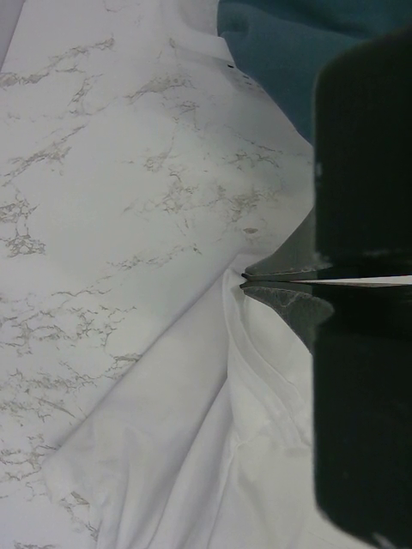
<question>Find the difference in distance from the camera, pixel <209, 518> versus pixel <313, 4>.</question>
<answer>9.4cm.</answer>
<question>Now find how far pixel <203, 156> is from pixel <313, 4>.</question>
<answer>Estimated: 15.0cm.</answer>
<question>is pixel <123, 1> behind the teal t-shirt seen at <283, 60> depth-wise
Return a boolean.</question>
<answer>True</answer>
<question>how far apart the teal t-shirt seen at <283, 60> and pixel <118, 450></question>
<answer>Around 36.0cm.</answer>
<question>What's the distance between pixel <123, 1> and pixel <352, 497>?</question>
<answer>Close to 47.5cm.</answer>
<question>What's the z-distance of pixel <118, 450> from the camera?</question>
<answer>Pixel <118, 450> sits about 33.3cm away.</answer>
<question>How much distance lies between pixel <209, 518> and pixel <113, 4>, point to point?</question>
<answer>54.0cm</answer>
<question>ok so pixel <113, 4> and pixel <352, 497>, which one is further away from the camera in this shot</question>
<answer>Pixel <113, 4>, I'd say.</answer>
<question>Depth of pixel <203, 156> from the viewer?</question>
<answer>Roughly 33.4cm from the viewpoint.</answer>
